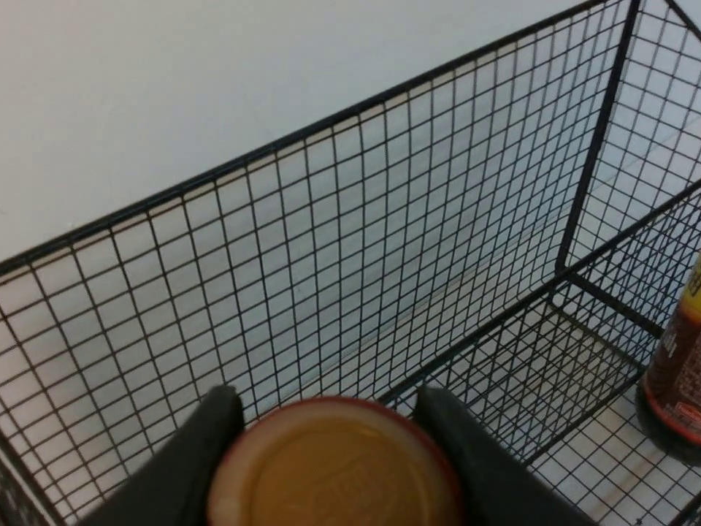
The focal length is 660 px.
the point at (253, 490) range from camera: 8.2 centimeters.
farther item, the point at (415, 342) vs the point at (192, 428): The point at (415, 342).
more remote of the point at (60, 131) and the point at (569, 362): The point at (569, 362).
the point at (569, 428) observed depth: 45.5 centimeters.
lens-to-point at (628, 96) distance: 56.9 centimeters.
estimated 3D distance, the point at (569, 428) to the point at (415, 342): 12.5 centimeters.
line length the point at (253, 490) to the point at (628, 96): 57.1 centimeters.
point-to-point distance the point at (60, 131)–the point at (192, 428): 21.1 centimeters.
